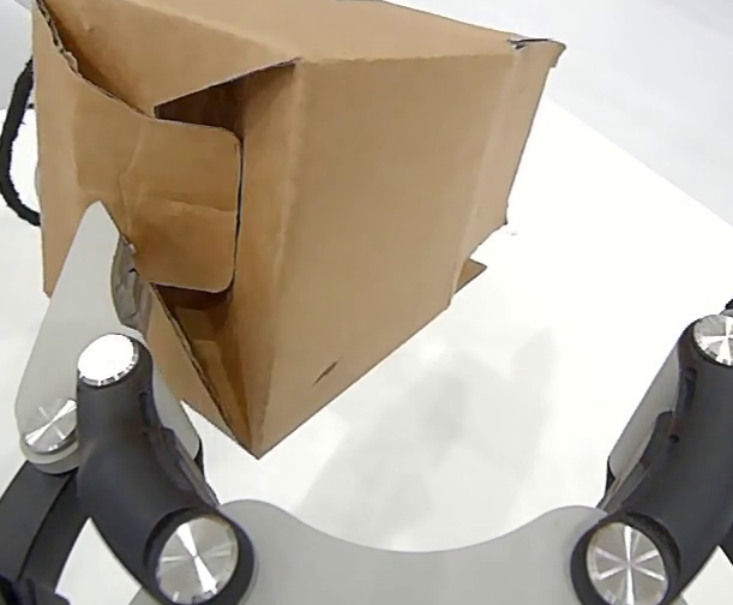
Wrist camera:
The range from the camera to the spot at pixel [521, 220] is 0.410 m.
From where the picture was taken, the spot at pixel [278, 528] is about 0.070 m away.
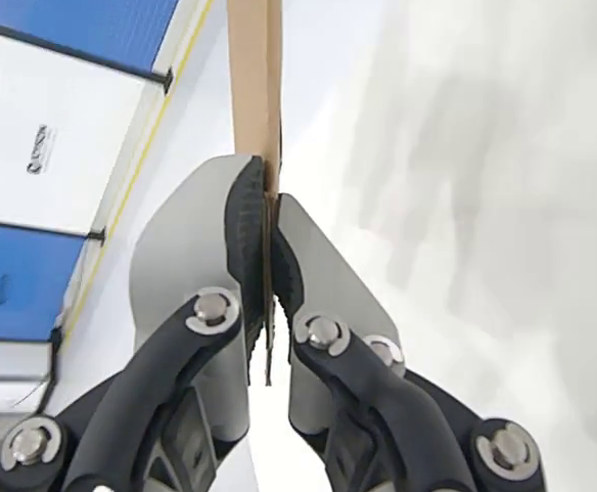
The range from the camera to the spot at pixel [375, 430] is 0.078 m.
From where the picture was taken, the spot at pixel [108, 447] is about 0.069 m away.
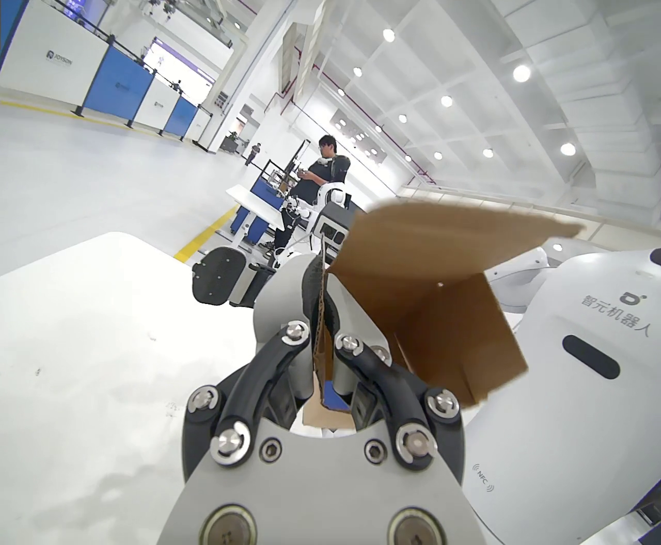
The range from the camera to the spot at pixel [172, 350] is 0.431 m.
From where the picture was taken, the spot at pixel [94, 500] is about 0.218 m away.
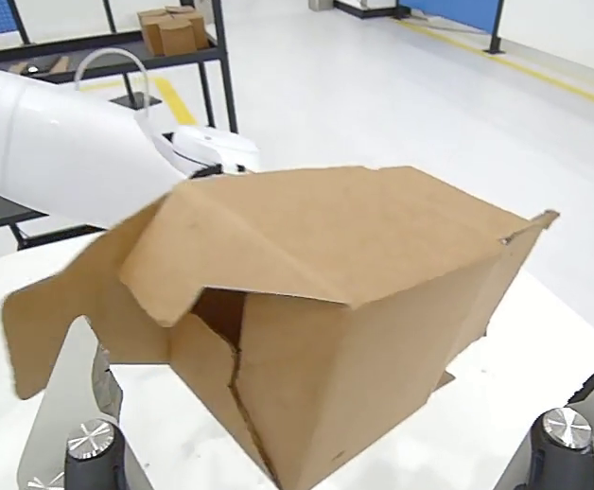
The range from the camera to the spot at pixel [525, 108] is 2.589 m.
From where the picture was taken, the spot at pixel [67, 100] is about 0.331 m away.
